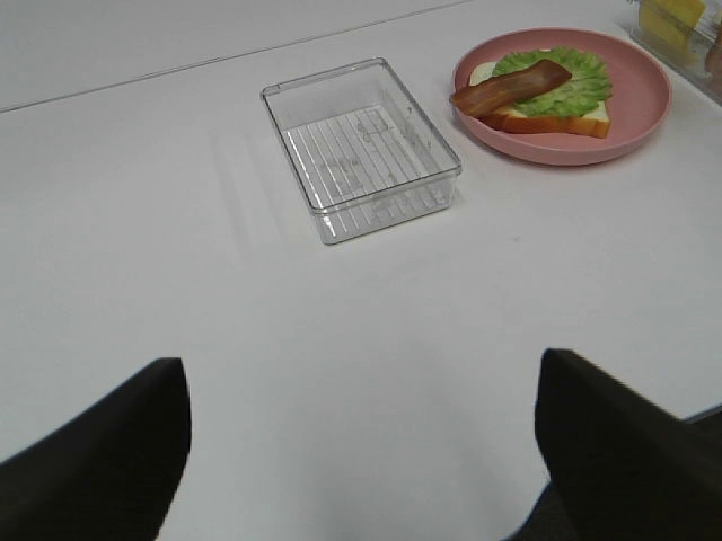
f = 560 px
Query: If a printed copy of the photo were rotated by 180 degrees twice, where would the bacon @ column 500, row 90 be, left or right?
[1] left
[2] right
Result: 2
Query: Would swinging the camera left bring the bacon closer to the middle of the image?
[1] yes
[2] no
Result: 2
